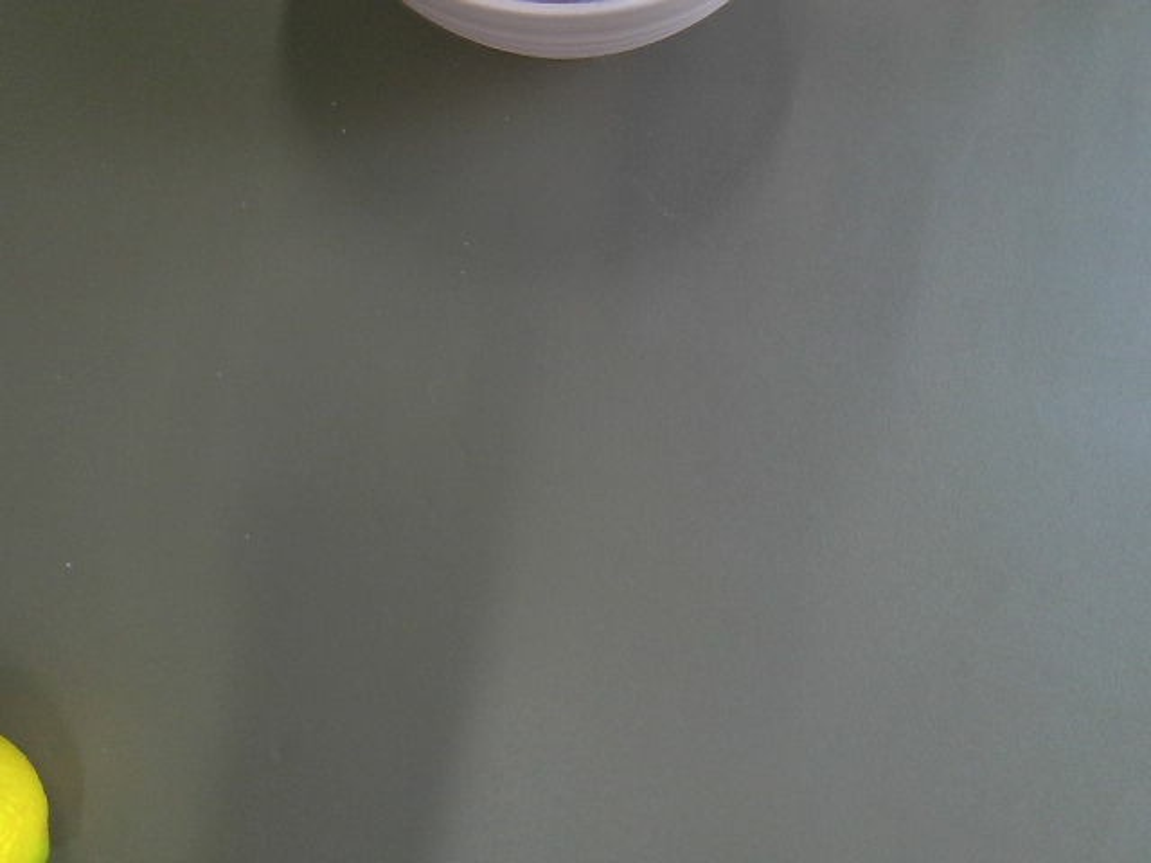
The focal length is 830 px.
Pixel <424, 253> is 0 millimeters above the work surface.
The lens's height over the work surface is 326 millimeters.
